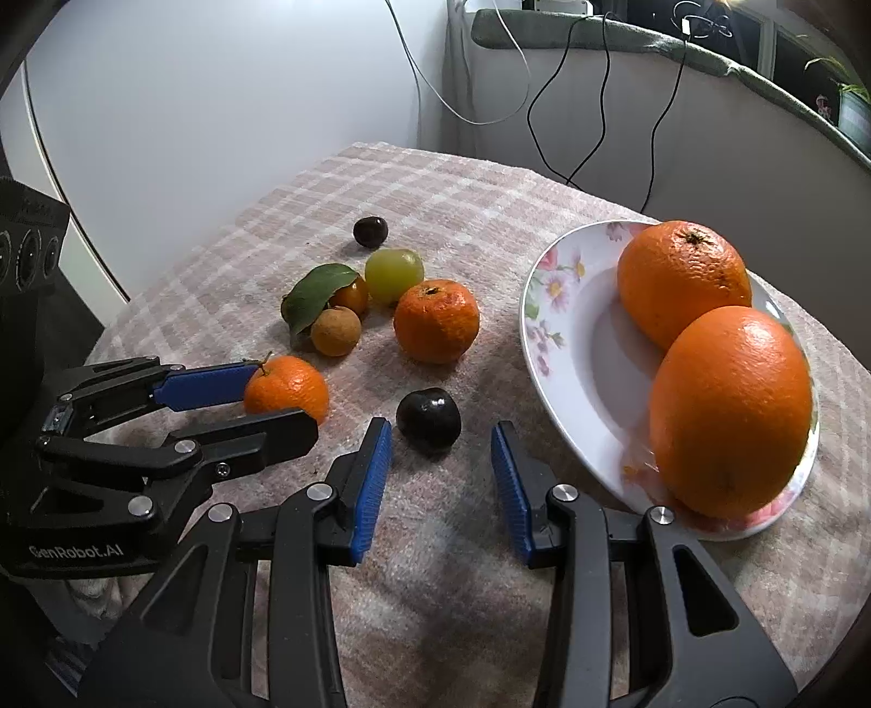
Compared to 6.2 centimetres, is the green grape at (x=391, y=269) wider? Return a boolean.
false
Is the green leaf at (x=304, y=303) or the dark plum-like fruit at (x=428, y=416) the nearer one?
the dark plum-like fruit
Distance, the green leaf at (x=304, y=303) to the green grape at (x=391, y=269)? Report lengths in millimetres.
approx. 50 millimetres
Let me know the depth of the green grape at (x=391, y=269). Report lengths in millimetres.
approx. 174 millimetres
